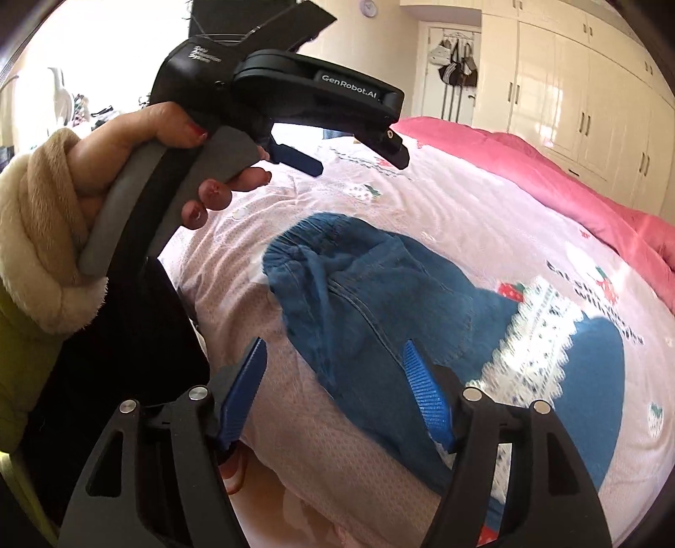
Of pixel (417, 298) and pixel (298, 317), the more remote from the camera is pixel (417, 298).
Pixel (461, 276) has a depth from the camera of 9.0 inches.
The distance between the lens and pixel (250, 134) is 5.1 inches.
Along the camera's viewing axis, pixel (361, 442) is 5.7 inches out.
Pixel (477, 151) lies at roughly 26.6 inches from the camera.
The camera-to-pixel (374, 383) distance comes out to 6.1 inches.
